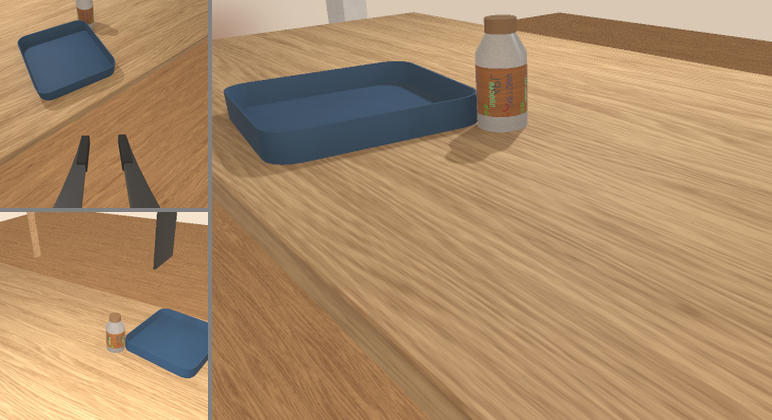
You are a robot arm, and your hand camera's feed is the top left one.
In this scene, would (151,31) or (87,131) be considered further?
(87,131)

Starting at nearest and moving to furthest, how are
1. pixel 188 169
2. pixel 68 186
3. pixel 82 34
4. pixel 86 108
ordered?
pixel 68 186
pixel 86 108
pixel 82 34
pixel 188 169

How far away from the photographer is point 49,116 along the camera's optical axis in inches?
13.72

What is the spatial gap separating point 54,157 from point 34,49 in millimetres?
839

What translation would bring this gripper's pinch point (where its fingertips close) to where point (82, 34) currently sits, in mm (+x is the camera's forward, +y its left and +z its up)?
(372, 64, 240)

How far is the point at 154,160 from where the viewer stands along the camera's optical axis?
108.4 centimetres

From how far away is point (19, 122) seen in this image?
1.116 ft

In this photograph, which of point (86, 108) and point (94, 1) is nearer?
point (86, 108)

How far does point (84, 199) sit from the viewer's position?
38.06 inches

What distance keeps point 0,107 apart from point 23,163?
2.852 ft

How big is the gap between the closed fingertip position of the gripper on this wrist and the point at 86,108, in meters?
0.25

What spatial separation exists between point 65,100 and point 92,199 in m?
0.84

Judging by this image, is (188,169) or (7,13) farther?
(188,169)

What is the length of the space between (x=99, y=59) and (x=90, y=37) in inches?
3.84

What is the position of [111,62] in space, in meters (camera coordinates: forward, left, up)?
(0.420, -0.019, 0.111)

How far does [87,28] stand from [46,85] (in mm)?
224

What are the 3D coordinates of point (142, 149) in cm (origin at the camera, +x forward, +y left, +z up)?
(112.3, -27.3, -32.1)

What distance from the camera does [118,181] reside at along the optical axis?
40.09 inches

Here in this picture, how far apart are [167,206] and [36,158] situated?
89.0cm

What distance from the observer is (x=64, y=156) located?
1.09m

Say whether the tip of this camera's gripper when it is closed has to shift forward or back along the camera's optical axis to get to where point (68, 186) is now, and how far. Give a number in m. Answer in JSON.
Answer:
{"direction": "back", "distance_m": 0.038}

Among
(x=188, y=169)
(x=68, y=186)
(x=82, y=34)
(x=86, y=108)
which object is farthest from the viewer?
(x=188, y=169)

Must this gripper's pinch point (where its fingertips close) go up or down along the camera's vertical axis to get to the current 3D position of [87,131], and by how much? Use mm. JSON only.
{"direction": "down", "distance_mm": 180}

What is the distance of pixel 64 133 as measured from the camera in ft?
3.87

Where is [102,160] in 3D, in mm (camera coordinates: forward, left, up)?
(1082, 9, -388)

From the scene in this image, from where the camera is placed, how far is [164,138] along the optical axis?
1.16 meters

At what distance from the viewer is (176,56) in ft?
1.50
